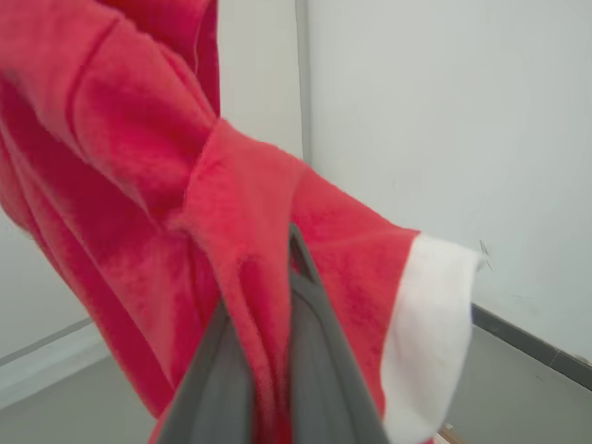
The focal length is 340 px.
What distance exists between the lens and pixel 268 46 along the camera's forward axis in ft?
2.15

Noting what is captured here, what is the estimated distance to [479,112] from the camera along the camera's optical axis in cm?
55.2

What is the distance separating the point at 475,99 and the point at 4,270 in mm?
828

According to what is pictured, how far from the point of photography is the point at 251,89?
65.6 centimetres

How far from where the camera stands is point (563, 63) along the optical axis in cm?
45.8

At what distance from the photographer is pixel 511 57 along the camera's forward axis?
495mm

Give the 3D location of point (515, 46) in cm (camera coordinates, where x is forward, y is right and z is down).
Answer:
(48.8, 30.1, -24.2)

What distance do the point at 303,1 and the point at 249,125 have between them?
0.892 feet

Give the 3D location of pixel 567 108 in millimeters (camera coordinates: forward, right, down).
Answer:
(472, 356, -149)

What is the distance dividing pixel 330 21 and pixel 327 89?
0.426 ft

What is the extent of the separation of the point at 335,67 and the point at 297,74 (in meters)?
0.08

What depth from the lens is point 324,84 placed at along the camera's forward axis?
0.74 metres

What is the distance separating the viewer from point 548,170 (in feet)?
1.69

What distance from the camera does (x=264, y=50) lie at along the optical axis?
65.1cm

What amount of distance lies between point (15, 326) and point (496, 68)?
0.91 meters

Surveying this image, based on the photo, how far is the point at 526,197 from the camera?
0.55 meters

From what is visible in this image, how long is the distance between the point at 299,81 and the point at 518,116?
0.40 metres

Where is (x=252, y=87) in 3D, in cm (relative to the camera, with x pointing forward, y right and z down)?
(65.7, -8.5, -26.5)
